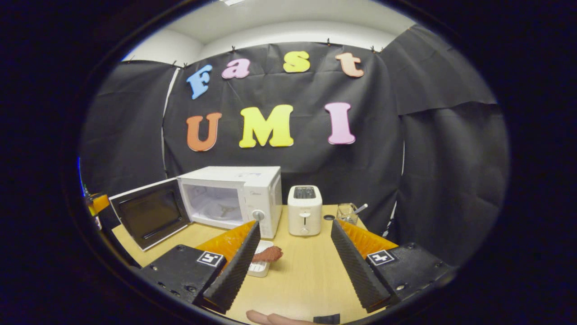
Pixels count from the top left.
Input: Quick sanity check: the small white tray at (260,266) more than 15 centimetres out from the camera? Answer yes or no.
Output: Yes.
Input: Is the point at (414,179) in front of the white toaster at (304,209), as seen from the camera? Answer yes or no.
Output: No.
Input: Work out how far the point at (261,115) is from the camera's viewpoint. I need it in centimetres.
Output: 86.6
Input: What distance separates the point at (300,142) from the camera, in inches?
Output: 33.8
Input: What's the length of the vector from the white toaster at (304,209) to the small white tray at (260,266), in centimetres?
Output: 26.1
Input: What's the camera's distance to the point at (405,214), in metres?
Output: 0.652
